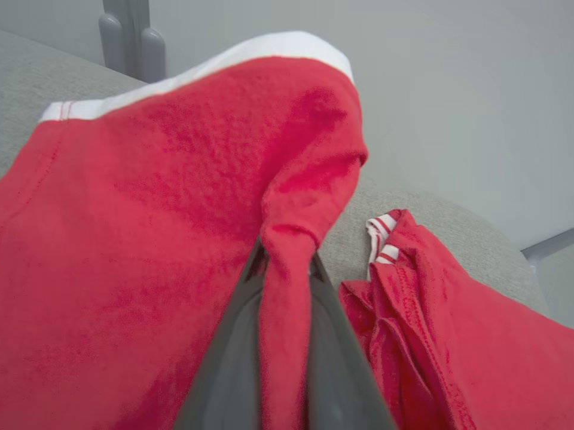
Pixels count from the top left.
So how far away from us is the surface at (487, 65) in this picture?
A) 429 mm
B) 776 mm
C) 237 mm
A) 429 mm
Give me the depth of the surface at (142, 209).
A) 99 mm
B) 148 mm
B) 148 mm
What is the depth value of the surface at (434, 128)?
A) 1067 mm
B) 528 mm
B) 528 mm
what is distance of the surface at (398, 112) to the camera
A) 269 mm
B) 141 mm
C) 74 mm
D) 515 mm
D) 515 mm
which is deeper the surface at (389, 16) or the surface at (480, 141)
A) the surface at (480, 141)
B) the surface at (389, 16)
A) the surface at (480, 141)
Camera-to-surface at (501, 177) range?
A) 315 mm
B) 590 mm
B) 590 mm
